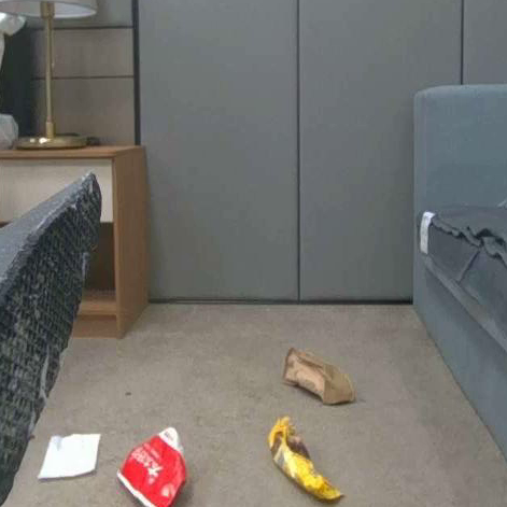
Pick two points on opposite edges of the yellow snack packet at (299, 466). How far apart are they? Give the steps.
Physical size ≈ 14.7 cm
Opposite edges: (272, 427), (323, 499)
Size in the image = √((323 − 272)² + (499 − 427)²) = 88 px
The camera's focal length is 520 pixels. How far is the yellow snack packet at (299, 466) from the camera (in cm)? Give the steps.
Distance = focal length × physical size ÷ size in the image = 520 × 14.7 ÷ 88 = 86.9 cm
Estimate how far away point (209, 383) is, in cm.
119.4
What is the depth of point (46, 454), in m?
0.919
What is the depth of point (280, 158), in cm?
165.7
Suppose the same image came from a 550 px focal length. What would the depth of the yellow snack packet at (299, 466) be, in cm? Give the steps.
Distance = focal length × physical size ÷ size in the image = 550 × 14.7 ÷ 88 = 91.9 cm
